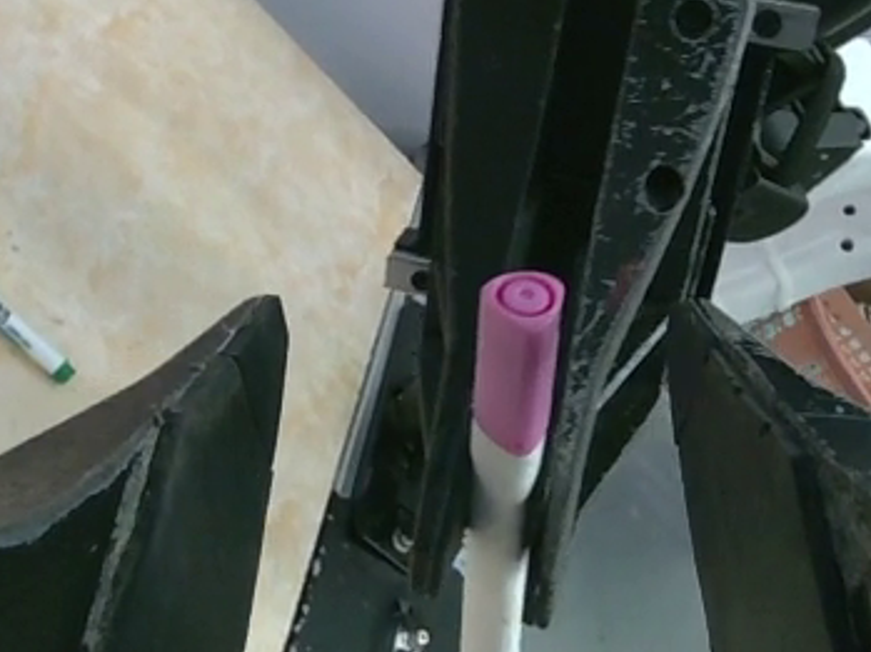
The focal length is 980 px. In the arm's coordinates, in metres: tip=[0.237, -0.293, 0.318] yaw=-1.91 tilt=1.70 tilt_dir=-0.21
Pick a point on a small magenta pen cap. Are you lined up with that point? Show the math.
Small magenta pen cap: pixel (520, 306)
Spot straight below the gripper: (480, 322)
Gap right in the image: about 0.000 m
Gap up in the image: about -0.003 m
Image right, in the arm's axes = (cos(yaw), sin(yaw)) = (cos(-1.91), sin(-1.91)) = (-0.333, -0.943)
Image up, in the arm's axes = (-sin(yaw), cos(yaw)) = (0.943, -0.333)
Move = gap right * image right + gap up * image up = 0.000 * (-0.333, -0.943) + (-0.003) * (0.943, -0.333) = (-0.003, 0.001) m
Target = tip + move = (0.237, -0.293) + (-0.003, 0.001) = (0.234, -0.292) m
Length of the move = sqrt((-0.003)^2 + 0.001^2) = 0.003 m
Lined up (within 0.02 m)? 0.003 < 0.02, so yes
